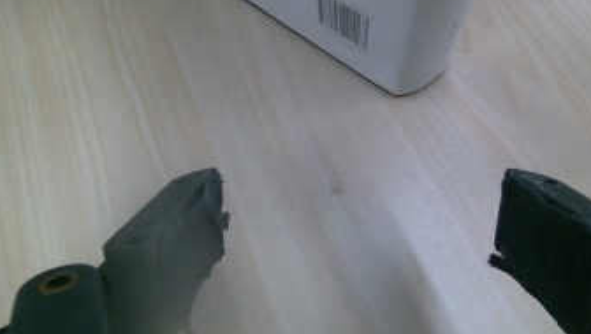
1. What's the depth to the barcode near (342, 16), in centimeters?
I'd say 15.6 cm.
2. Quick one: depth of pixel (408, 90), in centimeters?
I'd say 16.9 cm.
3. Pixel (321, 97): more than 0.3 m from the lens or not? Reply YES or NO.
NO.
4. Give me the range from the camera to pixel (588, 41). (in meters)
Looks like 0.175 m.
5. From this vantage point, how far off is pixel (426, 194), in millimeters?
Depth: 156 mm.
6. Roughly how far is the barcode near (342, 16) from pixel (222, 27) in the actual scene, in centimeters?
About 7.2 cm.
